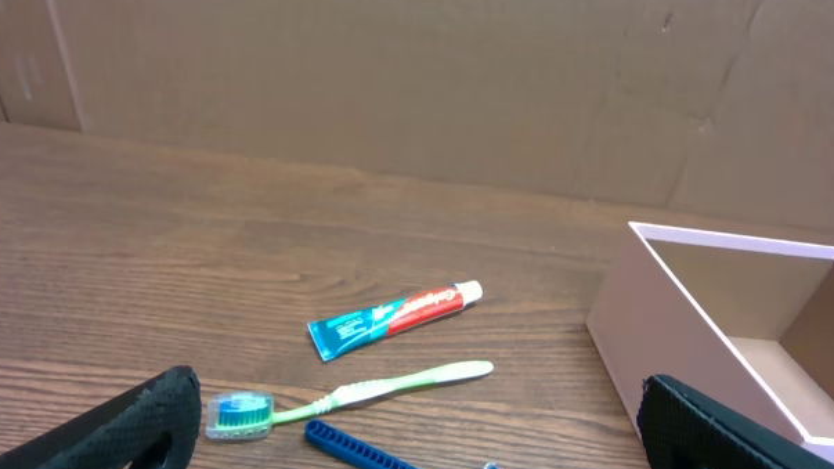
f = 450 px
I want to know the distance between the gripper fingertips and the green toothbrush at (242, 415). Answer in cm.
about 19.6 centimeters
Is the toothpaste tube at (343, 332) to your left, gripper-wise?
yes
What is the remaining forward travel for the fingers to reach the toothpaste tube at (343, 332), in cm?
about 19.1 centimeters
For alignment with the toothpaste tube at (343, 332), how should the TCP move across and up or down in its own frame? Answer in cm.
left: 5.9 centimeters, down: 13.9 centimeters
